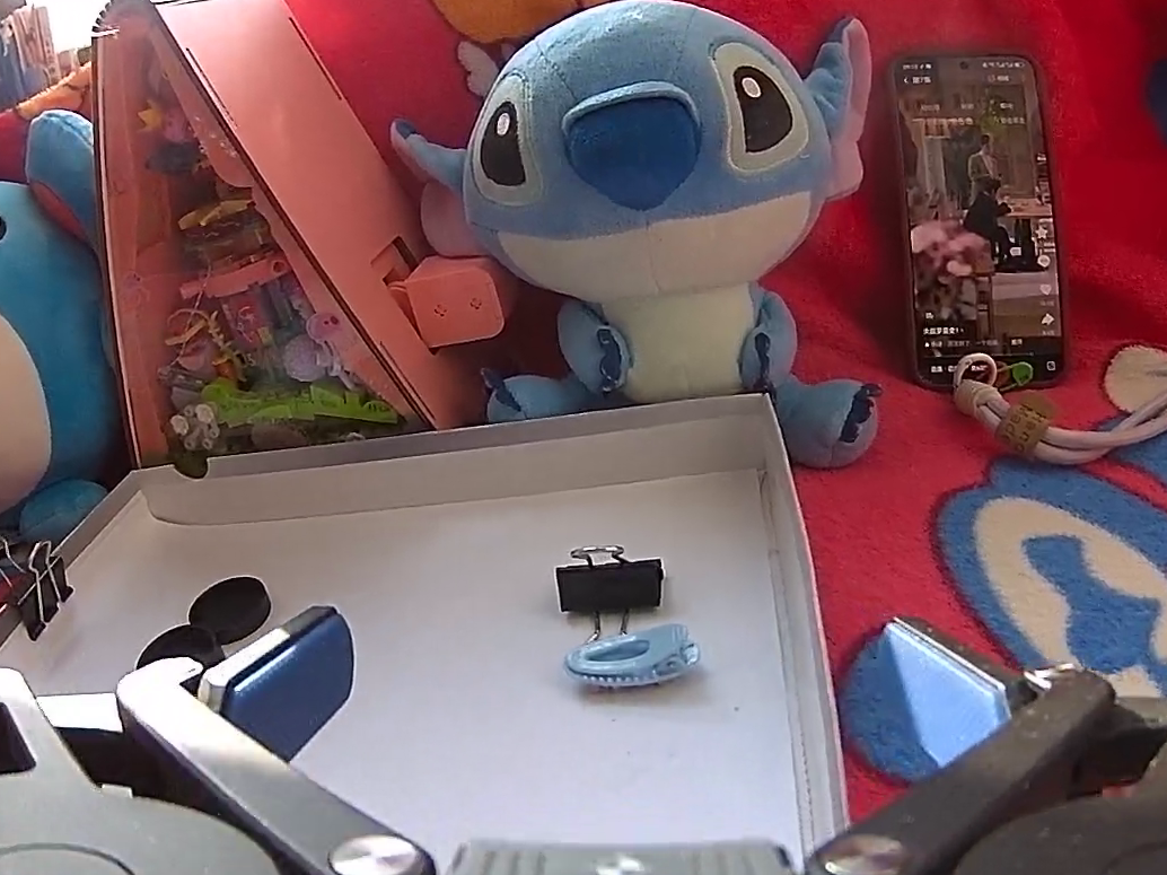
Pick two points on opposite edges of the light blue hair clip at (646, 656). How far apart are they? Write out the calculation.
True size ≈ 3.8 cm
Opposite edges: (571, 674), (695, 646)
Size in the image = √((695 - 571)² + (674 - 646)²) = 127 px
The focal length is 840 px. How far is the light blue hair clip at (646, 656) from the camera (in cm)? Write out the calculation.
Depth = focal length × true size / size in the image = 840 × 3.8 / 127 = 25.1 cm
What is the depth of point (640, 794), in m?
0.209
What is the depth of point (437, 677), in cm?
26.0
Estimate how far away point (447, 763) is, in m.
0.227
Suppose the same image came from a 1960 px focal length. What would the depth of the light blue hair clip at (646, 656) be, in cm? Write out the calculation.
Depth = focal length × true size / size in the image = 1960 × 3.8 / 127 = 58.6 cm
